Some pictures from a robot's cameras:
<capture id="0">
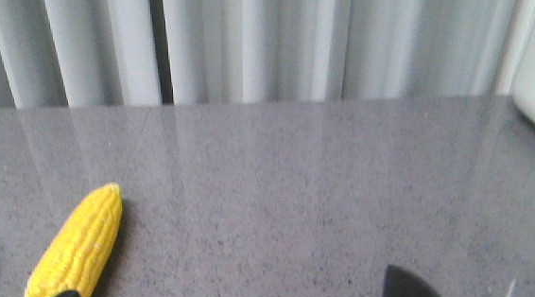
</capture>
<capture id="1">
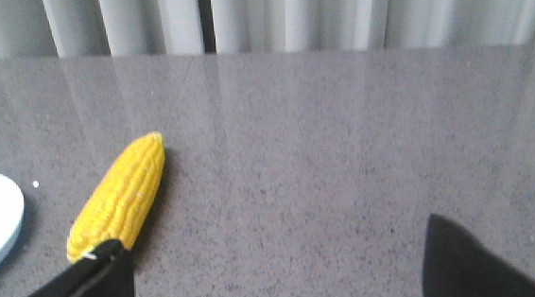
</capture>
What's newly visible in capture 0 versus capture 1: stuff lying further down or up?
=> Up
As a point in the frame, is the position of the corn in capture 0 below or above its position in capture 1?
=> Below
